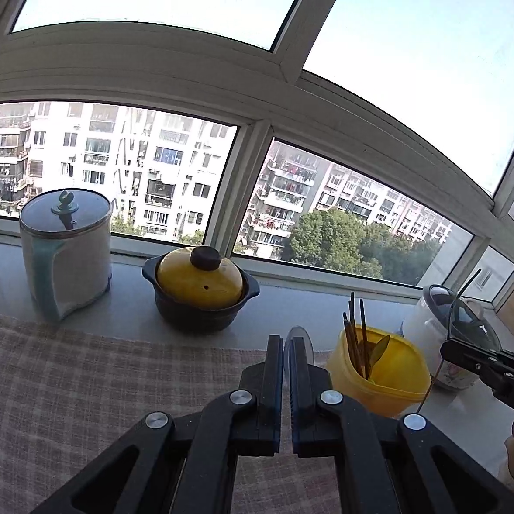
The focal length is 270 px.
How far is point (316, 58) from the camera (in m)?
0.40
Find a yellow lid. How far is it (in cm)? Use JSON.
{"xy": [194, 274], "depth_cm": 39.2}
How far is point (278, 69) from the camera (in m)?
0.35
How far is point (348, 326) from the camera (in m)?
0.35
